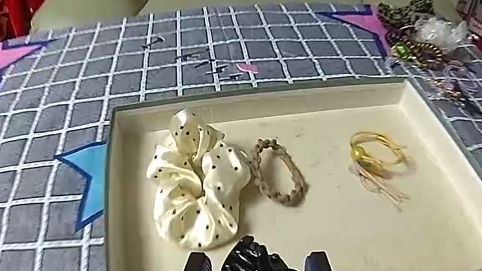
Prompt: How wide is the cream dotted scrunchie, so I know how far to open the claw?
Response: 2.8 inches.

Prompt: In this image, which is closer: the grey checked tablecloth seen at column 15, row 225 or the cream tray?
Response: The grey checked tablecloth.

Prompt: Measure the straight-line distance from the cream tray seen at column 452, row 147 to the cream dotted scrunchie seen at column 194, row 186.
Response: 8.9 inches.

